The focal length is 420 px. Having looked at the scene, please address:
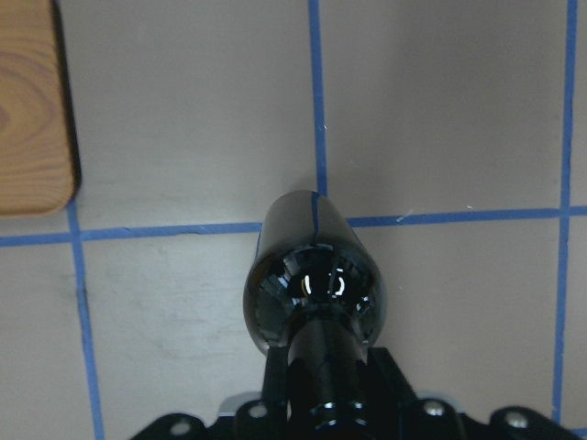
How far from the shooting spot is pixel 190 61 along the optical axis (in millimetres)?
397

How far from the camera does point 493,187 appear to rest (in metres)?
0.420

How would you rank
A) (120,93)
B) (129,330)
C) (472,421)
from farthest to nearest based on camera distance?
(129,330) > (120,93) > (472,421)

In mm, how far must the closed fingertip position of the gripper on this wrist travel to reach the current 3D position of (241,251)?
270

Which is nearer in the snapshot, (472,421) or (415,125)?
(472,421)

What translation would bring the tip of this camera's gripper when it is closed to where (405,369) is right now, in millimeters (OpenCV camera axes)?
(101, 99, 282)

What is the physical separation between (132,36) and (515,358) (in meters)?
0.499

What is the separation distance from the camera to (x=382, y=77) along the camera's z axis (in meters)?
0.404

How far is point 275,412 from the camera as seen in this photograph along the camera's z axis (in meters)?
0.114

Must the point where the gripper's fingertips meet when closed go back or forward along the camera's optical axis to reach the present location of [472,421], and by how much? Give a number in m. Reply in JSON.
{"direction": "back", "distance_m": 0.044}

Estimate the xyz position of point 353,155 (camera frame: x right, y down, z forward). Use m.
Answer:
(0.054, -0.062, 0.412)

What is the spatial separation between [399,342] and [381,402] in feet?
1.057

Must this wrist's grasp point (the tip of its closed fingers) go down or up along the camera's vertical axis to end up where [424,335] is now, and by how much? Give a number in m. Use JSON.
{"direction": "down", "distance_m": 0.061}

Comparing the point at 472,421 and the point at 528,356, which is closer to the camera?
the point at 472,421

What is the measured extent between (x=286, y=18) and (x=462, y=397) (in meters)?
0.421

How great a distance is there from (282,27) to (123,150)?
190 millimetres

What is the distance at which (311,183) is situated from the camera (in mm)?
414

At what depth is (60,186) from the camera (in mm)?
404

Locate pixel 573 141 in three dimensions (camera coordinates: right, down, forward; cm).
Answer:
(27.2, -7.7, 41.7)

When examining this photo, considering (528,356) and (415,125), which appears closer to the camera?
(415,125)

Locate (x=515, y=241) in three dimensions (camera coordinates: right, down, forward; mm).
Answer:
(219, 22, 428)

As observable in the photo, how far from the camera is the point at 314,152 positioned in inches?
16.17

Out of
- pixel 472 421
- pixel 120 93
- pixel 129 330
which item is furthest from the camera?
pixel 129 330

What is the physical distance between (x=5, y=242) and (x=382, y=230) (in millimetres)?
371

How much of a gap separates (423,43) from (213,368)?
0.382 metres

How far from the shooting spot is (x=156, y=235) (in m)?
0.416

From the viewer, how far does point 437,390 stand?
1.464 ft
